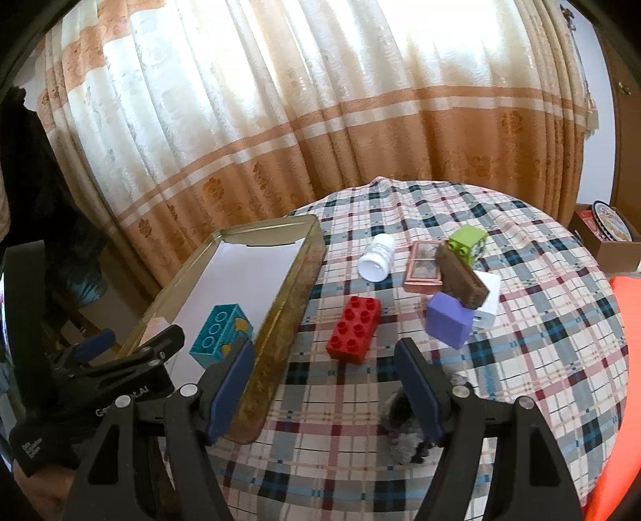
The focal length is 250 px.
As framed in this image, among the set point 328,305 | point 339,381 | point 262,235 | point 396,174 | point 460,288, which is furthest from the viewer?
point 396,174

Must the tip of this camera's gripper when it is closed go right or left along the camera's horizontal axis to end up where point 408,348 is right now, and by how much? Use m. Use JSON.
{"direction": "right", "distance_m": 0.037}

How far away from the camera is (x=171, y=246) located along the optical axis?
0.88 meters

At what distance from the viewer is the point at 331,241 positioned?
0.37m

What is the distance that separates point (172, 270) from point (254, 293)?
841 millimetres

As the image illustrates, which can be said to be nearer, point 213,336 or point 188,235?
point 213,336

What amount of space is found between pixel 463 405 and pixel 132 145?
102.7 cm

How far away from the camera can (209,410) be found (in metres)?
0.06

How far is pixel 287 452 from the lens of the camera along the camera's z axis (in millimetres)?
153

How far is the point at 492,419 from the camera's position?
5.9cm

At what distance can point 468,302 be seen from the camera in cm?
16.0

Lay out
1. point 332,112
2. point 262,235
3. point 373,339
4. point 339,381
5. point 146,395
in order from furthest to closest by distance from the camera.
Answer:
point 332,112, point 262,235, point 373,339, point 339,381, point 146,395

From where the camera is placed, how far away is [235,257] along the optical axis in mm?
383

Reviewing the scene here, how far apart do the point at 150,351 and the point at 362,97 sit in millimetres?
614

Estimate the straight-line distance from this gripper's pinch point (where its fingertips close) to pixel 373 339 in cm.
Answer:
10.3

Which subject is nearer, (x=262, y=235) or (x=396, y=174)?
(x=262, y=235)

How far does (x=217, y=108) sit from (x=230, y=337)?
59.5 centimetres

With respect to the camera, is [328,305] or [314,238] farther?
[314,238]

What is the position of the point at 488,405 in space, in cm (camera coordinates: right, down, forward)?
(5.8, 4.6, 6.4)

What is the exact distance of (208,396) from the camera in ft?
0.22

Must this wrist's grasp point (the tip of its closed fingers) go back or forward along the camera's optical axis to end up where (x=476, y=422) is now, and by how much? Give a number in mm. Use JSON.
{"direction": "back", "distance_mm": 73}

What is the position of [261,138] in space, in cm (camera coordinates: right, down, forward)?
(-17.3, -38.7, 60.2)

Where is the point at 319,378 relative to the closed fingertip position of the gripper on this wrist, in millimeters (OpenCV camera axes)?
(-4, 53, 75)

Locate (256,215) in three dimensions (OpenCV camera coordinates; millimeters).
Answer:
(-232, -210, 814)

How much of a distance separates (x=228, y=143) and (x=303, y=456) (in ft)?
2.25

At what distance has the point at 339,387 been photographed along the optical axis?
0.19 m

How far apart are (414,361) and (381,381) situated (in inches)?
4.06
